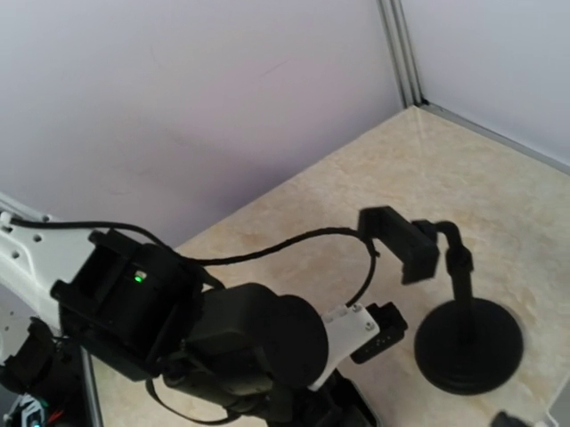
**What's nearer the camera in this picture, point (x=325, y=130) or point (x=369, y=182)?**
point (x=369, y=182)

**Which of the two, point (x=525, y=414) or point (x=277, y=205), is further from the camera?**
point (x=277, y=205)

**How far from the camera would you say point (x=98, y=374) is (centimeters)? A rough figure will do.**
60 centimeters

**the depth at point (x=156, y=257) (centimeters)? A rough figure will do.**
31 centimeters

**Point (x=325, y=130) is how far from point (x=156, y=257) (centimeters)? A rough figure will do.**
59 centimeters

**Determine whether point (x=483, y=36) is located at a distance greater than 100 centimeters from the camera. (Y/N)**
N

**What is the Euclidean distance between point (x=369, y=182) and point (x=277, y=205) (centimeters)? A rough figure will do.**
15 centimeters

